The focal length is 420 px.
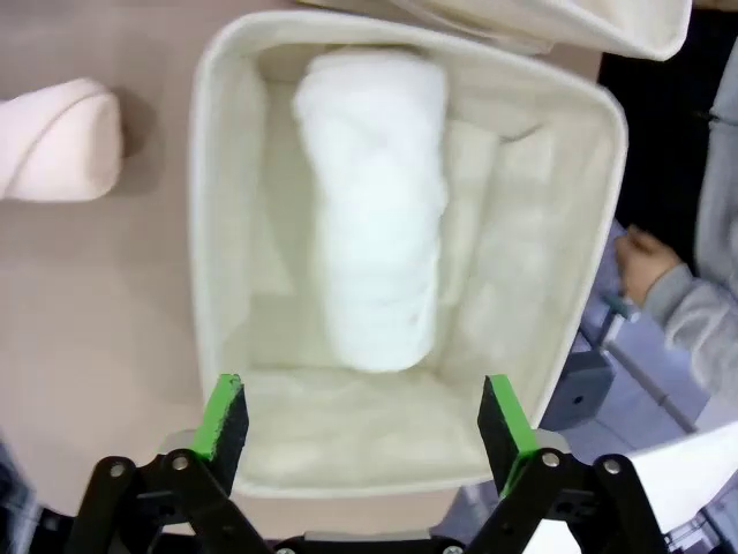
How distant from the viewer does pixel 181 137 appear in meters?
0.259

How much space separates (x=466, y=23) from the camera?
197mm

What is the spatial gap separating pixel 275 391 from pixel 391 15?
29.9cm

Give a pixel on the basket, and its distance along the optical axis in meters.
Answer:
(210, 232), 0.180 meters

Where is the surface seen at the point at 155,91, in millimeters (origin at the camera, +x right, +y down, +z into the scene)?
(-147, -132, 239)

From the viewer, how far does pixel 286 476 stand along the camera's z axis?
0.266 meters

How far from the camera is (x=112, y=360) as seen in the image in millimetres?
324

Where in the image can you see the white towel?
[375, 208]

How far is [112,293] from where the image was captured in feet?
0.976

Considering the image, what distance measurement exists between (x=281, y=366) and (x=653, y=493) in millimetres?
898

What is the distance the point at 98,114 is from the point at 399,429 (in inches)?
12.11

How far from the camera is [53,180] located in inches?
7.66

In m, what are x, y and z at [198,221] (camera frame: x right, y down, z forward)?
(-0.075, -0.028, 0.172)

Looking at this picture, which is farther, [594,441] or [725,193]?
[594,441]

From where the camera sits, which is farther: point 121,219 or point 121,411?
point 121,411

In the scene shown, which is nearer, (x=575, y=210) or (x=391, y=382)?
(x=575, y=210)

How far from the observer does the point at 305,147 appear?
10.94 inches

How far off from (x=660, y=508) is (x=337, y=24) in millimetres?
1207

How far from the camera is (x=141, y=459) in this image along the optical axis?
38.0 centimetres
